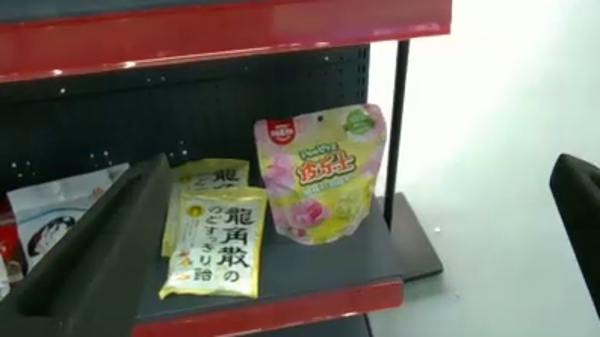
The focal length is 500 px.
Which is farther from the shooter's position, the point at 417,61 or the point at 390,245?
the point at 417,61

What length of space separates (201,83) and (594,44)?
81.44 inches

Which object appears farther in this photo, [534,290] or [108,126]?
[534,290]

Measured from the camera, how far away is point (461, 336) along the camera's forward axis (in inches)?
48.96

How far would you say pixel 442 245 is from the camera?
1449mm

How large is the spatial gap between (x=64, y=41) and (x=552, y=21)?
2438 mm

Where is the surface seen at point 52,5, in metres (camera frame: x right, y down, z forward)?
(-0.182, -0.120, 0.381)

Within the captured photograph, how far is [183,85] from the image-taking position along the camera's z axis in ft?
2.620

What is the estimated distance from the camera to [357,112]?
0.652 m

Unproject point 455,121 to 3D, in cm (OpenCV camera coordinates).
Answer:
(58.2, -17.0, 182.8)

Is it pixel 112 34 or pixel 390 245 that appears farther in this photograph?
pixel 390 245

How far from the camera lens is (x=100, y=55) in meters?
0.382

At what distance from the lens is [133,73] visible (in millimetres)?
766

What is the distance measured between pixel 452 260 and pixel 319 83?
808 millimetres

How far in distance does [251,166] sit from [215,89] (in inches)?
6.03

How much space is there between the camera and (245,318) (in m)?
0.682

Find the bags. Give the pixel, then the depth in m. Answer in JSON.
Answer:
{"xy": [322, 174], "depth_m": 0.675}

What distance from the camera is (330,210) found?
711 millimetres
